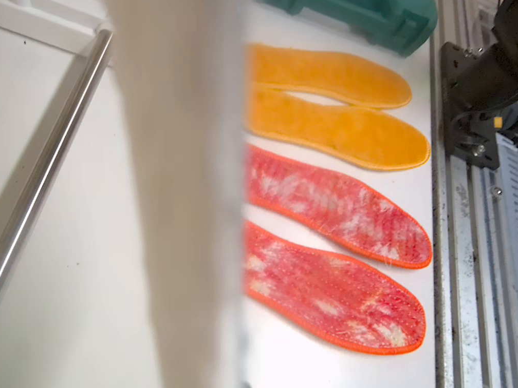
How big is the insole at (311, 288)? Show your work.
Actual size ≈ 16.8 cm
Opposite edges: (245, 265), (425, 330)
Apparent size = √((425 − 245)² + (330 − 265)²) = 191 px
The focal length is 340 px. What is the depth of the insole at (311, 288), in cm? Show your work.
Distance from the camera = focal length × actual size / apparent size = 340 × 16.8 / 191 = 29.9 cm
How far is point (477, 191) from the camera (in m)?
0.399
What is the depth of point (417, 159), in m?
0.389
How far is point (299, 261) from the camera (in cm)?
29.5
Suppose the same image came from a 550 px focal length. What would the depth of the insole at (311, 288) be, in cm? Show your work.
Distance from the camera = focal length × actual size / apparent size = 550 × 16.8 / 191 = 48.4 cm
